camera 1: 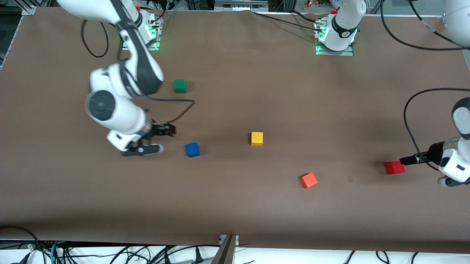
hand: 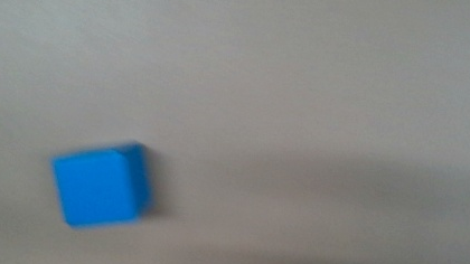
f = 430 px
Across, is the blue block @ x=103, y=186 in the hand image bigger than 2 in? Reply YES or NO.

YES

